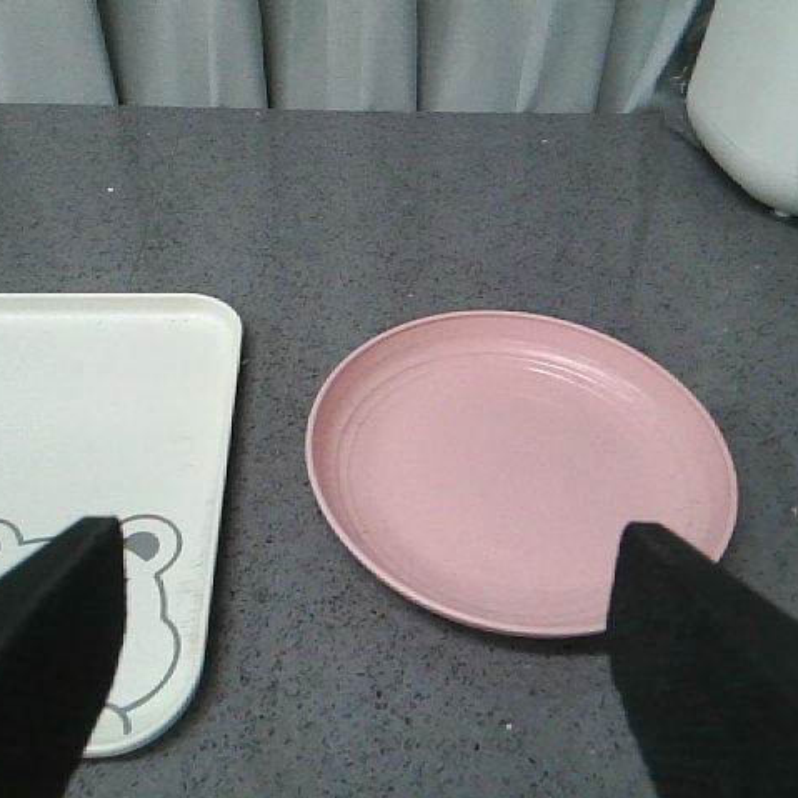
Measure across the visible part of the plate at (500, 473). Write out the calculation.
Real size ≈ 19.4 cm
Opposite edges: (309, 473), (733, 473)
Size in pixels = 733 − 309 = 424 px
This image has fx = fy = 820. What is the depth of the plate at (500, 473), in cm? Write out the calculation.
Depth = focal length × real size ÷ size in pixels = 820 × 19.4 ÷ 424 = 37.5 cm
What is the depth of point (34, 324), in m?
0.48
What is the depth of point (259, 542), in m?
0.38
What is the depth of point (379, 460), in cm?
40.7
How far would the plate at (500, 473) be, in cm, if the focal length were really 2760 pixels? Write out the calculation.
Depth = focal length × real size ÷ size in pixels = 2760 × 19.4 ÷ 424 = 126.3 cm
